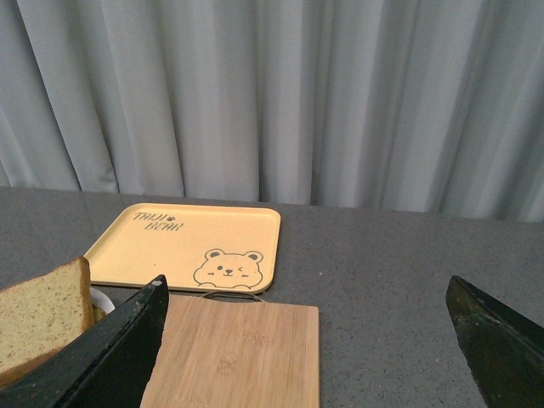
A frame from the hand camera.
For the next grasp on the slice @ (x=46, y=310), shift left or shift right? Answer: left
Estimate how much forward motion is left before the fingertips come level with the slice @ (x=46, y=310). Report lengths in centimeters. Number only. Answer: 18.3
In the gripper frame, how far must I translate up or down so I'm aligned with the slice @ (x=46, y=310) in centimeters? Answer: 20.9 down
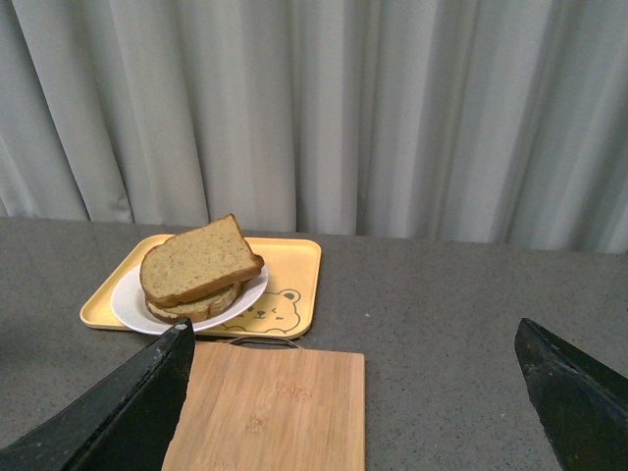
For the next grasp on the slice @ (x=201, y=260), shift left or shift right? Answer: left
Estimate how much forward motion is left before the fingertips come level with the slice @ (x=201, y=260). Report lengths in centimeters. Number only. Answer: 33.7
